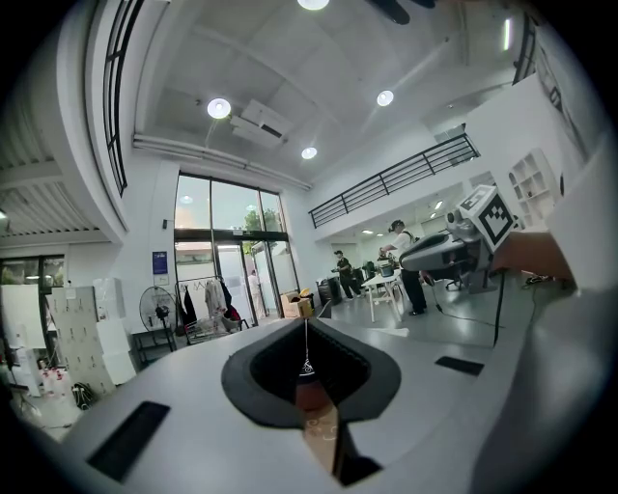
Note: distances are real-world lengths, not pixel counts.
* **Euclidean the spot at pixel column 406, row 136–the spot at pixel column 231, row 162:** 5.64 meters
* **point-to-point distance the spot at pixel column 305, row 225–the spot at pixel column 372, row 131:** 4.25 meters
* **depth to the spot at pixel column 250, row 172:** 4.35 meters
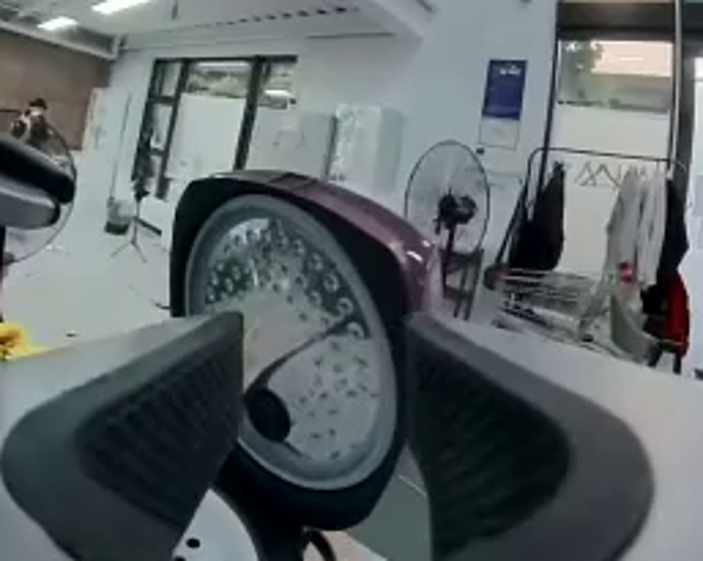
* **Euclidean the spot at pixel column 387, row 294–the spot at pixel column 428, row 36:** 3.40 meters
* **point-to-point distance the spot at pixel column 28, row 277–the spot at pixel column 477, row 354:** 3.97 meters
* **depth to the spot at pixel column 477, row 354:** 0.08 meters
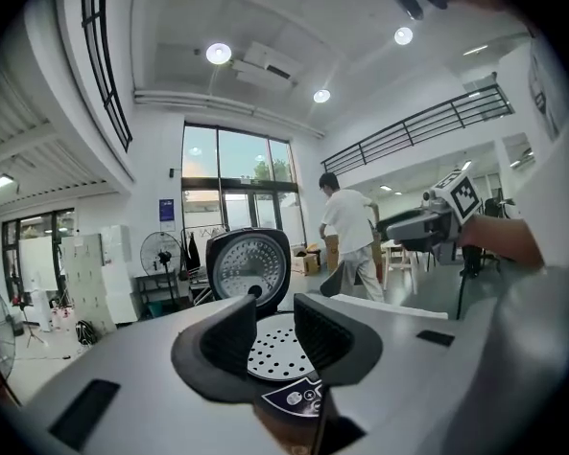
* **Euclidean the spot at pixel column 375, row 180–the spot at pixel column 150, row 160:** 6.07 meters
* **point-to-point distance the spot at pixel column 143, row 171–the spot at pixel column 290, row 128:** 4.67 meters
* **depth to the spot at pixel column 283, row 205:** 4.44 meters
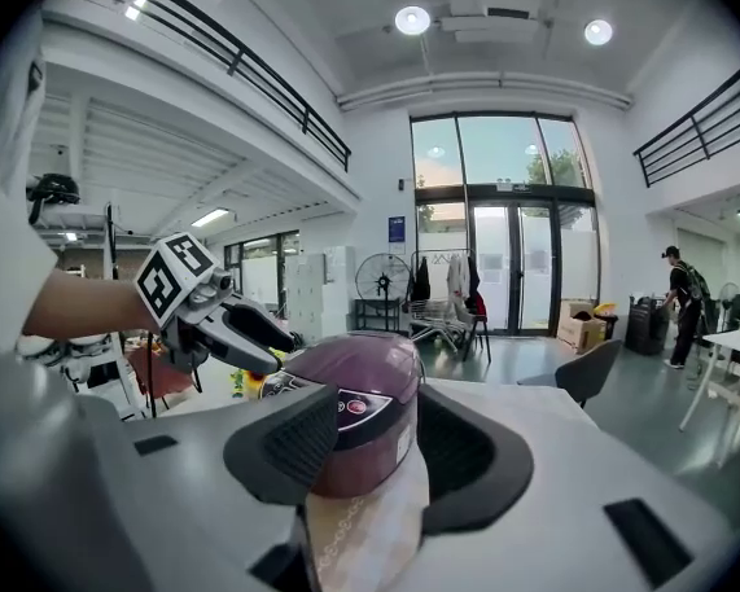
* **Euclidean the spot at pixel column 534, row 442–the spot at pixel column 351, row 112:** 5.36 meters
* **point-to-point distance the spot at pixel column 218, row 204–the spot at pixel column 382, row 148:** 3.29 meters
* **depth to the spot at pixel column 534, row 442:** 0.30 meters
